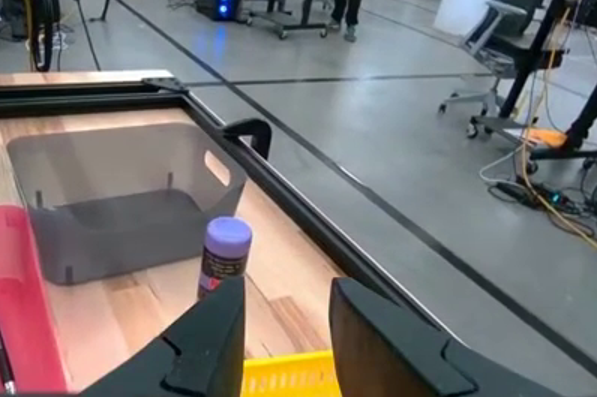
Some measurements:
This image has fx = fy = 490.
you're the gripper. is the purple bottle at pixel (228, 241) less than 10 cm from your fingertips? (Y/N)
N
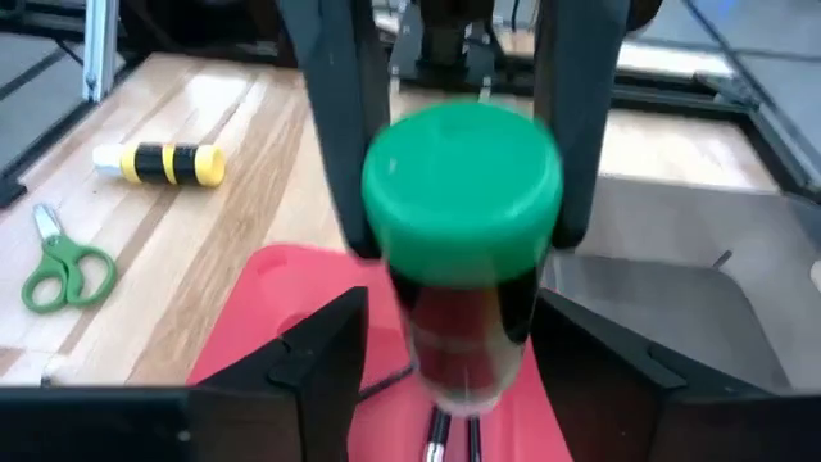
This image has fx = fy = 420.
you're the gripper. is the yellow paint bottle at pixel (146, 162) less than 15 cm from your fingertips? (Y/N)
N
